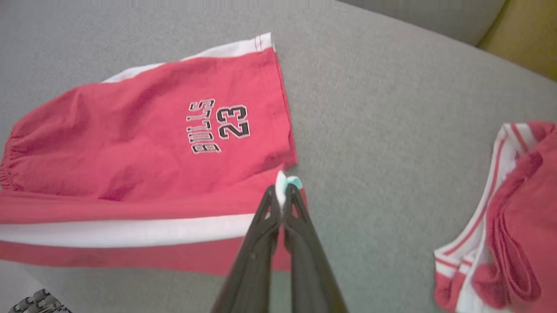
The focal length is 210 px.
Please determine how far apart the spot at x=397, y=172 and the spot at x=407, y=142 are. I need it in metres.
That's roughly 0.032 m.

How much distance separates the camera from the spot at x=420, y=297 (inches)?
The camera is 7.1 in from the spot at x=420, y=297.

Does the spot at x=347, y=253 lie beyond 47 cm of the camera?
No.

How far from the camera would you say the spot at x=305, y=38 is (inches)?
The camera is 9.5 in from the spot at x=305, y=38.

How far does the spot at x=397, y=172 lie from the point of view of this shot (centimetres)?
That's 19.7 cm.

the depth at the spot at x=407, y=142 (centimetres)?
Maybe 20.2 cm.

